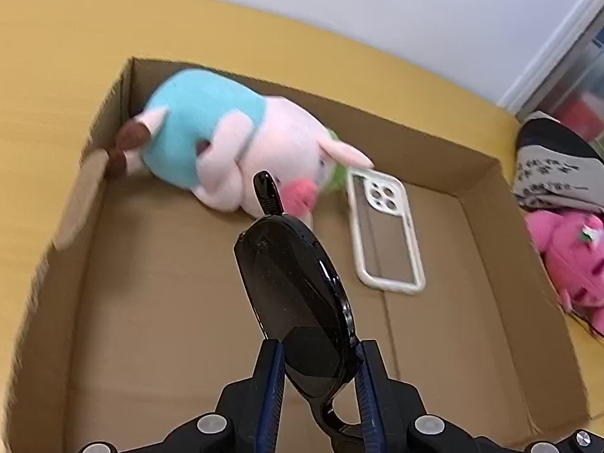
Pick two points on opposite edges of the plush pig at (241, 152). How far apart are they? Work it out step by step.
Physical size ≈ 10.1 cm
Endpoints: (224, 210), (260, 94)
Size in pixels = √((260 - 224)² + (210 - 94)²) = 121 px
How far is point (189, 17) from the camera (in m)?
0.54
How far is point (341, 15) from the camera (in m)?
0.70
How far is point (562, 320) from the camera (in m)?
0.33
